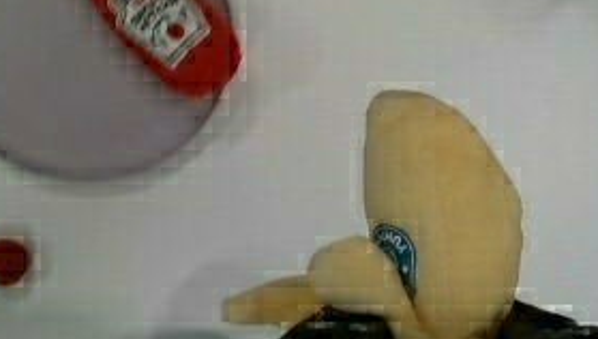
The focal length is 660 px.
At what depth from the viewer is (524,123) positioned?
0.562 m

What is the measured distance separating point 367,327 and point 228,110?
0.445 meters

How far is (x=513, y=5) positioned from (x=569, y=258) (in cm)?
21.9

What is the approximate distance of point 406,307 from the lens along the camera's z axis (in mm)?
151

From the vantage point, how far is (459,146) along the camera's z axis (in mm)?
166

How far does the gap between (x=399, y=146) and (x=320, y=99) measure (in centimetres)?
40.1

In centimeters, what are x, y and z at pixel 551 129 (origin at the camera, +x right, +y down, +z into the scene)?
(21.3, -3.3, 56.1)

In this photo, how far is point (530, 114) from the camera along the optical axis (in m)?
0.562

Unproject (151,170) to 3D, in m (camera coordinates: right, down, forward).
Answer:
(-0.127, 0.001, 0.566)

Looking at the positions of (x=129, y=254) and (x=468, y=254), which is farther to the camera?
(x=129, y=254)

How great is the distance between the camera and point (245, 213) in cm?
56.2

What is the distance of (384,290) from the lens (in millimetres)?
151

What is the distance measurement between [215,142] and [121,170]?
0.271ft

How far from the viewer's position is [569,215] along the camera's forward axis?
1.825 feet

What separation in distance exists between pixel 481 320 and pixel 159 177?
0.446 metres

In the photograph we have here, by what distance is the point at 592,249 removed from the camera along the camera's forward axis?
554 mm

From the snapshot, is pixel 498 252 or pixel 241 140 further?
pixel 241 140

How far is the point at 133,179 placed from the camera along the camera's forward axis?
56.5 centimetres

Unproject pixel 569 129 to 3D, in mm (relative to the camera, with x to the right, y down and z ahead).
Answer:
(228, -33, 561)

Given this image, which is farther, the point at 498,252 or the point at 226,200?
the point at 226,200

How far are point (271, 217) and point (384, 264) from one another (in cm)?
40.8
